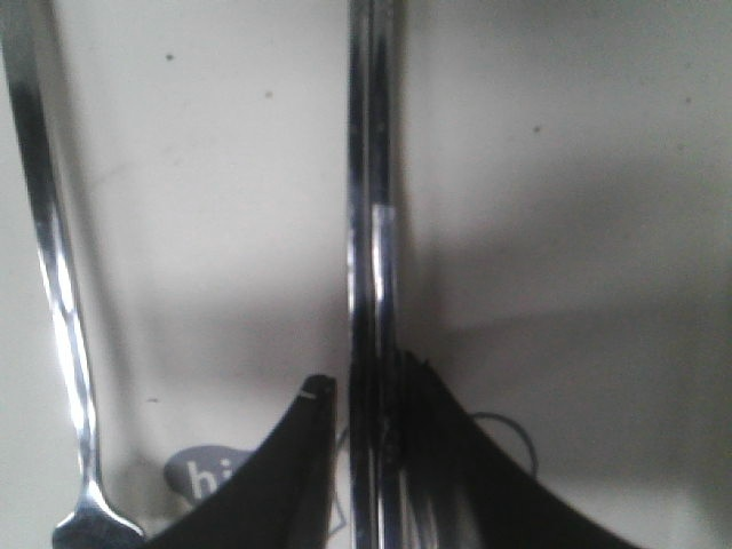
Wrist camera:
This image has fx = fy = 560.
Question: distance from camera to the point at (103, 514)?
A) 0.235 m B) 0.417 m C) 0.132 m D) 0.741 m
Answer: C)

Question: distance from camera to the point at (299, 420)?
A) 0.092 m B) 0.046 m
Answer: A)

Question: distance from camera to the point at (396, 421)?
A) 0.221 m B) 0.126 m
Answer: B)

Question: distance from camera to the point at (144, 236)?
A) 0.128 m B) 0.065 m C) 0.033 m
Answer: A)

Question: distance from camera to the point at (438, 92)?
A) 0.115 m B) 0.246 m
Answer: A)

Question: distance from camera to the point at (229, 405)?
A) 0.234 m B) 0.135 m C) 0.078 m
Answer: B)

